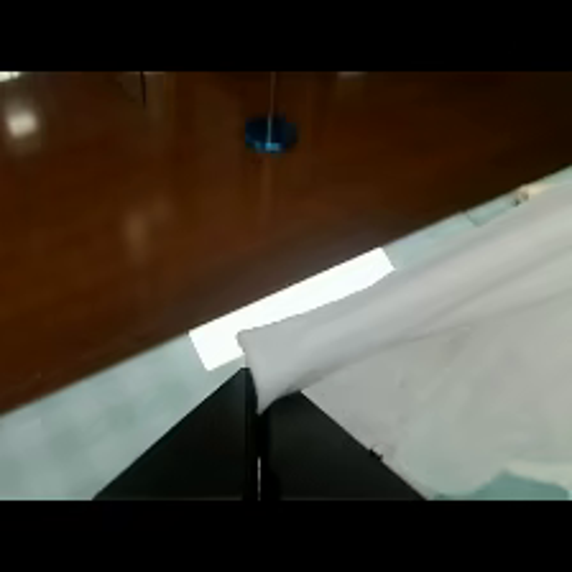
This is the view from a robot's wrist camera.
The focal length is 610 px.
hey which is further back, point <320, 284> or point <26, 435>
Point <320, 284>
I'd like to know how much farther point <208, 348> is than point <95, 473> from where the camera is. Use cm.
12.8 cm
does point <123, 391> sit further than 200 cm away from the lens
Nope
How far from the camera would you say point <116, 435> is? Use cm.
78.6 cm
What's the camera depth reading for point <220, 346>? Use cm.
88.2 cm
